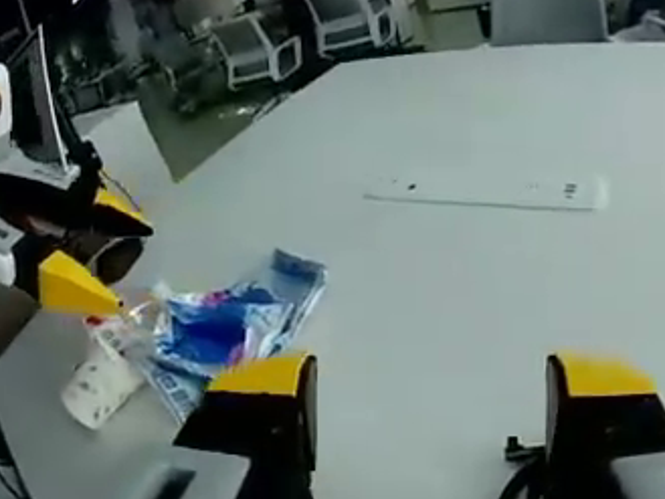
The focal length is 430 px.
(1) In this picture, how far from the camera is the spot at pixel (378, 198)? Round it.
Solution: Estimated at 53 cm.
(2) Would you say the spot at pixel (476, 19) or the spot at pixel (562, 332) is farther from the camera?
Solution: The farther one is the spot at pixel (476, 19).
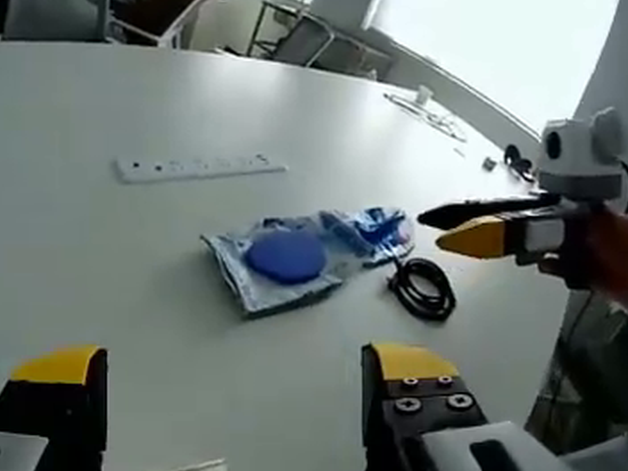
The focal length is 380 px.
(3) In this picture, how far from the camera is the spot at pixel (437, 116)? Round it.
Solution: Estimated at 165 cm.
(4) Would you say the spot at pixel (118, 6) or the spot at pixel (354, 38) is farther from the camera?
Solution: The farther one is the spot at pixel (354, 38).
